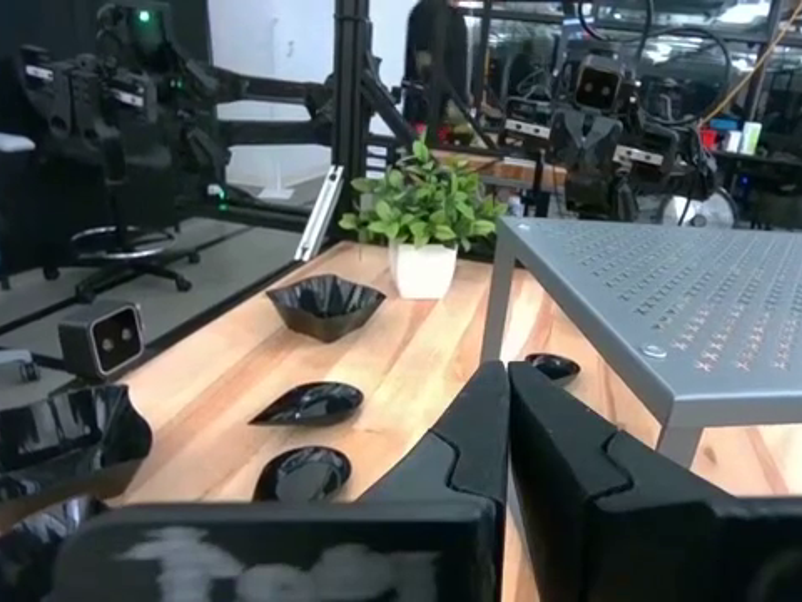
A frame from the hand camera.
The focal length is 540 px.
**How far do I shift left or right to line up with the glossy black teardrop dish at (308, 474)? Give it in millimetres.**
Left: 105 mm

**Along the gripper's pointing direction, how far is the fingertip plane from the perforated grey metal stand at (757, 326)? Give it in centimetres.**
11.2 cm

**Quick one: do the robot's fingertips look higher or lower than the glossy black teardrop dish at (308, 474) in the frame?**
Higher

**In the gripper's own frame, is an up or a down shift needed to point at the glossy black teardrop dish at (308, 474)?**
Down

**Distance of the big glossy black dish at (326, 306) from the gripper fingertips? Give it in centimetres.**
45.0 cm

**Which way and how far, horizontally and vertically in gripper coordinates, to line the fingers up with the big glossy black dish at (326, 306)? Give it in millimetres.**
Left: 149 mm / down: 137 mm

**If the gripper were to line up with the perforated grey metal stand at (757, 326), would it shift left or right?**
Right

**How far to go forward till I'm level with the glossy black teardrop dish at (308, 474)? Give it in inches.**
6.6 in

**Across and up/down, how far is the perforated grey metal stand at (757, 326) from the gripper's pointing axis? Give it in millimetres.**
Right: 111 mm / down: 34 mm

